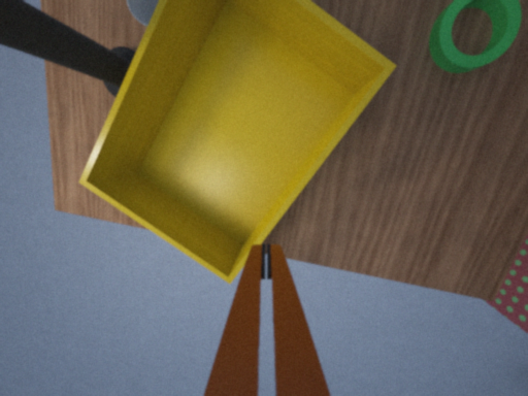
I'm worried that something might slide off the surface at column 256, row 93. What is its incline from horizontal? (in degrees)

0 deg.

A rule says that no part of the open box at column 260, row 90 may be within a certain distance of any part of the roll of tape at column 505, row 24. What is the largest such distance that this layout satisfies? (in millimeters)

121 mm.

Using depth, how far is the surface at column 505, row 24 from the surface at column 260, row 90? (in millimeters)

376 mm.

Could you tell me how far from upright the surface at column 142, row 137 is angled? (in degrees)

0 deg.

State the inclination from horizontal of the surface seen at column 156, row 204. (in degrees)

90 deg.

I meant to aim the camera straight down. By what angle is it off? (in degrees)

14 deg.

